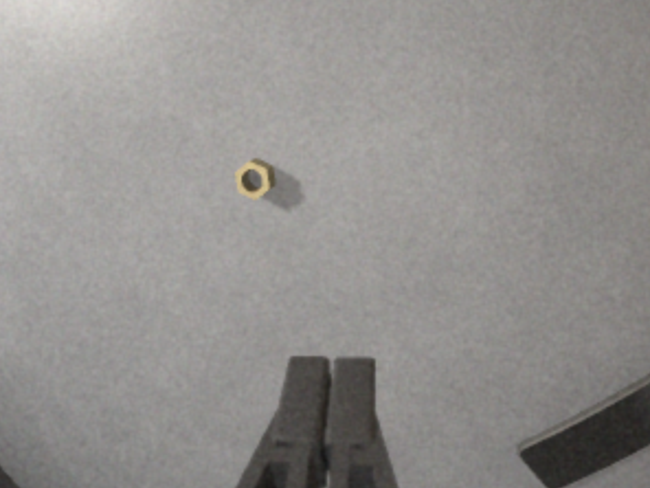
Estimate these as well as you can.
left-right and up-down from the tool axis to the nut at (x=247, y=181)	Left by 6 centimetres, up by 0 centimetres.
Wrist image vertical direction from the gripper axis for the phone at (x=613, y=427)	Down.
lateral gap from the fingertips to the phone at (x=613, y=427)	Right by 18 centimetres.
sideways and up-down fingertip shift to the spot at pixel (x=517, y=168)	Right by 8 centimetres, up by 2 centimetres.
